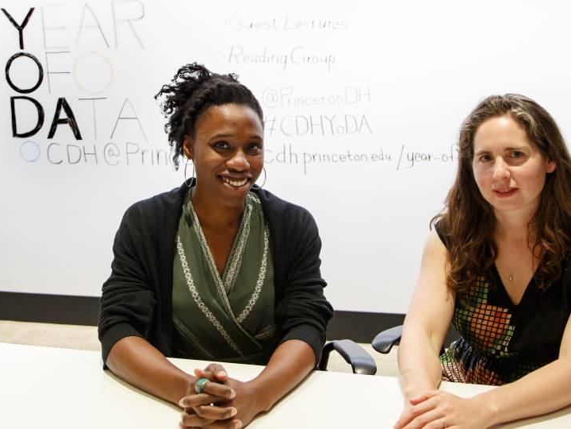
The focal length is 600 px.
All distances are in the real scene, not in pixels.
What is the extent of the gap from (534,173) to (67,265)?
120 inches

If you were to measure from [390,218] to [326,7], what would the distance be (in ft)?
3.90

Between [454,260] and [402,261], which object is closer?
[454,260]

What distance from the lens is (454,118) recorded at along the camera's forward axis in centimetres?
317

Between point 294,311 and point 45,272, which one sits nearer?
point 294,311

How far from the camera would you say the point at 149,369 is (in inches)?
56.9

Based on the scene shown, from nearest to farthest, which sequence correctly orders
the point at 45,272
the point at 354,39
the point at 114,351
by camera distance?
the point at 114,351 < the point at 354,39 < the point at 45,272

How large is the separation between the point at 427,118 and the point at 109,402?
2.33 metres

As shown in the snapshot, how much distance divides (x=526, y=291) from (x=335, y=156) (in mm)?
1847

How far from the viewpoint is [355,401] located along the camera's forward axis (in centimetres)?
138

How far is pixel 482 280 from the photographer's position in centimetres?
166

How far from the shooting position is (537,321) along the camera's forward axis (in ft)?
5.20

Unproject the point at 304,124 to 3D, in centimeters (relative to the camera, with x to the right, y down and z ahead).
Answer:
(10, -50, 334)

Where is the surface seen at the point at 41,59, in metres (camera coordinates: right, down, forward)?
(-1.41, -0.90, 3.60)

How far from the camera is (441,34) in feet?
10.2

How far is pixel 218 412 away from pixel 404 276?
2299 millimetres

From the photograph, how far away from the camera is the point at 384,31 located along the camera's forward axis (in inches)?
125

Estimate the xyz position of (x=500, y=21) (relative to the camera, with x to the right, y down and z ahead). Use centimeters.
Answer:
(110, -98, 303)

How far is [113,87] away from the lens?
3.53 metres

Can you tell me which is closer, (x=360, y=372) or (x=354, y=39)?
(x=360, y=372)

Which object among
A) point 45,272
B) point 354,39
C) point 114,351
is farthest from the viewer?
point 45,272

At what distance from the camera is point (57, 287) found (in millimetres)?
3862

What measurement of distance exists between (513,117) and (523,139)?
2.5 inches
